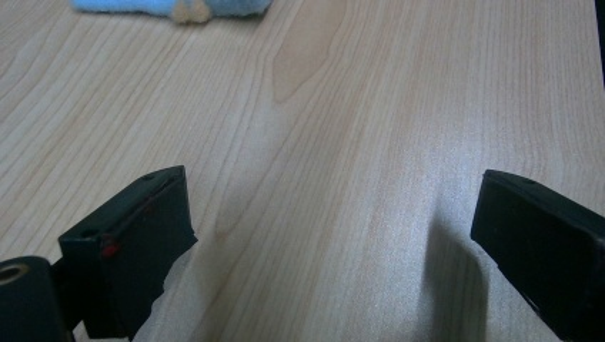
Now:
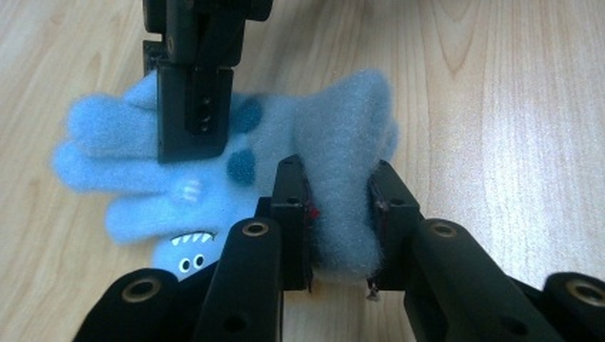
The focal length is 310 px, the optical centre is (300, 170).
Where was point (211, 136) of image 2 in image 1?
out of view
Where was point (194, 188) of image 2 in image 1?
out of view
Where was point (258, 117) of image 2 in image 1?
out of view
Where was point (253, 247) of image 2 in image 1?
on the gripper
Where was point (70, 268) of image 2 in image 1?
out of view
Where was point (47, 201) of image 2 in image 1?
out of view
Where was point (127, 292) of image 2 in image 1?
on the gripper
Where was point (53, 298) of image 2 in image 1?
out of view
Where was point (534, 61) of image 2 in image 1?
out of view
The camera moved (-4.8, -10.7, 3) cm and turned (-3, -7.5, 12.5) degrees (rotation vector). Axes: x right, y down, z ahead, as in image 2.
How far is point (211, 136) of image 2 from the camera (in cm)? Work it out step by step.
In image 1: out of view, so can't triangulate
Depth by eye ≈ 10.1 cm
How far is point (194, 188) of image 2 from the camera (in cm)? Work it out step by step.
In image 1: out of view, so can't triangulate
Depth by eye ≈ 10.5 cm
